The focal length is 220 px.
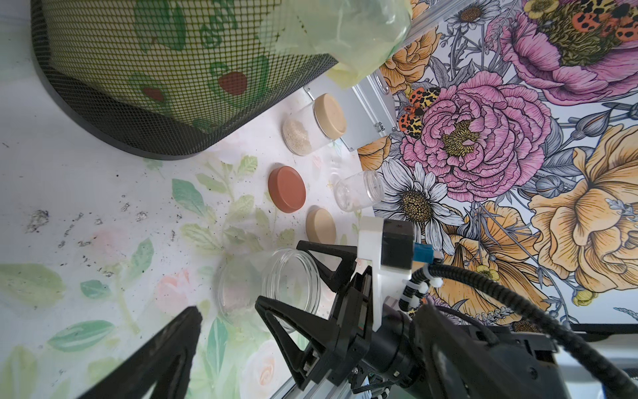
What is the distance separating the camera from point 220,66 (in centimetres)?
16.7

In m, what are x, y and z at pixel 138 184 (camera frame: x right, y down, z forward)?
(-0.188, -0.009, 0.242)

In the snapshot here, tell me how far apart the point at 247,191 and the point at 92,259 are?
0.19m

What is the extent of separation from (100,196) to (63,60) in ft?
0.36

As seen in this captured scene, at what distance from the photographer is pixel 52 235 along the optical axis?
0.604ft

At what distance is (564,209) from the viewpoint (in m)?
0.56

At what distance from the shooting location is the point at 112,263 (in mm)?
208

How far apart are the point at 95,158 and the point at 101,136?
2.2 cm

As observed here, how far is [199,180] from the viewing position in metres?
0.30

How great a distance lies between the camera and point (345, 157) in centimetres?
68.5

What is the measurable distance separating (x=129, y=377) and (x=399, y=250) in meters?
0.18

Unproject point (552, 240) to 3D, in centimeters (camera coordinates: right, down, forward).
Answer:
(62.3, 11.4, 57.8)

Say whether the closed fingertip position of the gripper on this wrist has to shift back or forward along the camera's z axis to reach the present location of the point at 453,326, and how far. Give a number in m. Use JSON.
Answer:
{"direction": "back", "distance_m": 0.019}

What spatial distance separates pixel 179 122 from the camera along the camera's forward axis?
25.1 cm

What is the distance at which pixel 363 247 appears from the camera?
0.661ft

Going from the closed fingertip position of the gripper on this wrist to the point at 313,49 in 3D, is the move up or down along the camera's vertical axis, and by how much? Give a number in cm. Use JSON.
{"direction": "up", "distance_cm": 13.4}

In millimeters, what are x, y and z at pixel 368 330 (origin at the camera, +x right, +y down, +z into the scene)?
(50, 112, 196)

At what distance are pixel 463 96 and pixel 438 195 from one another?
0.29 meters

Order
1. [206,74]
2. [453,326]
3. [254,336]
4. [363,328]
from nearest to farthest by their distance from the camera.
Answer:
[453,326], [206,74], [363,328], [254,336]

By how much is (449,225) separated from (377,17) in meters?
0.72

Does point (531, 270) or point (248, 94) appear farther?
point (531, 270)

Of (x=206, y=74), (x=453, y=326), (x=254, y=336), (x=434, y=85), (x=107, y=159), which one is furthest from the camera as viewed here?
(x=434, y=85)

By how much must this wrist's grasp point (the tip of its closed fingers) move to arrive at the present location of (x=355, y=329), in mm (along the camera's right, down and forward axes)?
(37, 60, 98)

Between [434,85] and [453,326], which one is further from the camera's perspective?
[434,85]

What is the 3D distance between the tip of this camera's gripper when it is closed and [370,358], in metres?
0.16

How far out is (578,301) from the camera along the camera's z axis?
21.87 inches

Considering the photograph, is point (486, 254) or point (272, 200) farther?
point (486, 254)
